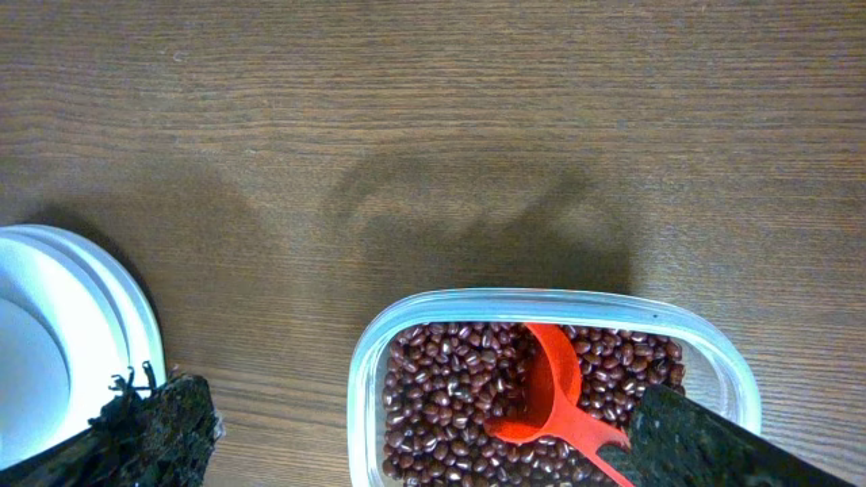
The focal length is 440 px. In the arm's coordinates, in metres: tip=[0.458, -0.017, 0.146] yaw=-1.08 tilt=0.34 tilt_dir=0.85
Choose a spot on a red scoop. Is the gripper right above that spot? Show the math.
Red scoop: pixel (555, 398)
Spot straight below the gripper: (455, 308)
Offset right in the picture ≈ 0.042 m
Offset up in the picture ≈ -0.041 m
Picture right, in the arm's axes = (cos(yaw), sin(yaw)) = (cos(-1.08), sin(-1.08)) = (0.471, -0.882)
Picture up, in the arm's axes = (-sin(yaw), cos(yaw)) = (0.882, 0.471)
Move = offset right · picture right + offset up · picture up = 0.042 · (0.471, -0.882) + (-0.041) · (0.882, 0.471) = (-0.016, -0.056) m
Target = tip + move = (0.458, -0.017) + (-0.016, -0.056) = (0.442, -0.073) m
Distance to move = √((-0.016)² + (-0.056)²) = 0.058 m
Lined up (within 0.02 m)? 0.058 ≥ 0.02, so no
